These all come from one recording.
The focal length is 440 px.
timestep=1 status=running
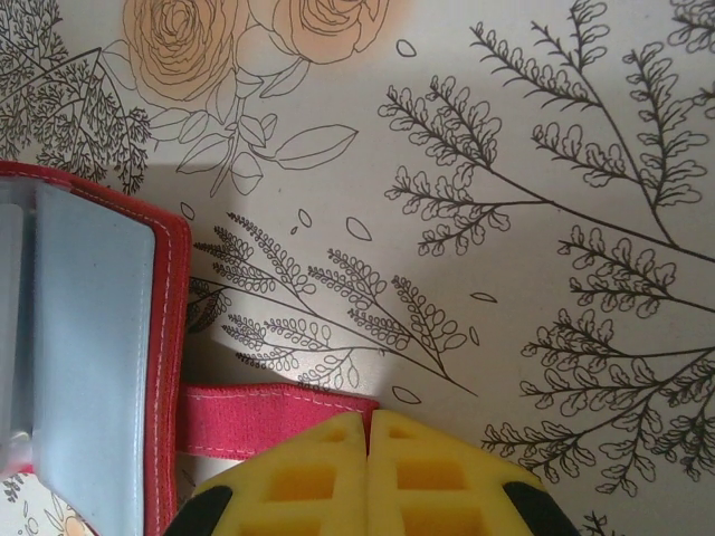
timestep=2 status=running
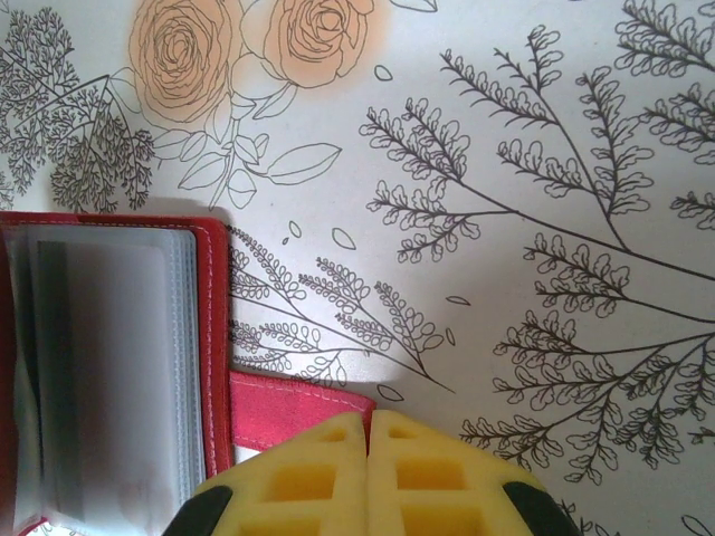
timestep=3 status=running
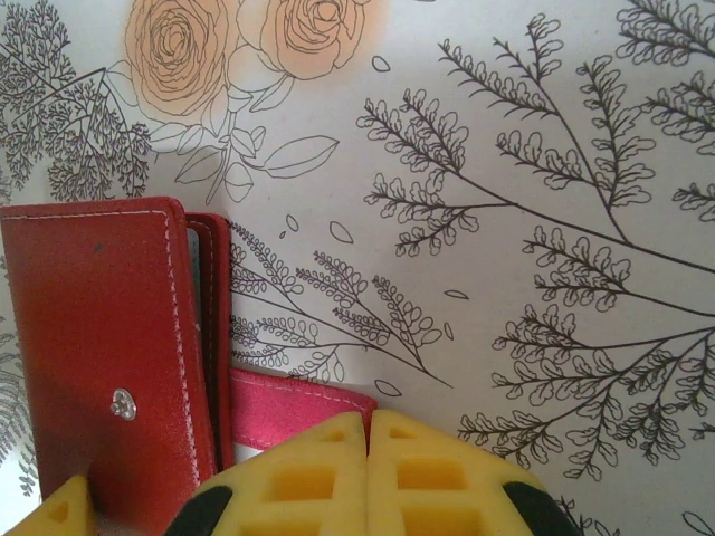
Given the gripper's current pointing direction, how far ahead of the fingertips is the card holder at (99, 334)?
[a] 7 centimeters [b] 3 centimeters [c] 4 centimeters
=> [b] 3 centimeters
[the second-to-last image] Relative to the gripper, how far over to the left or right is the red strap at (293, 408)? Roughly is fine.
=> Left: 2 centimeters.
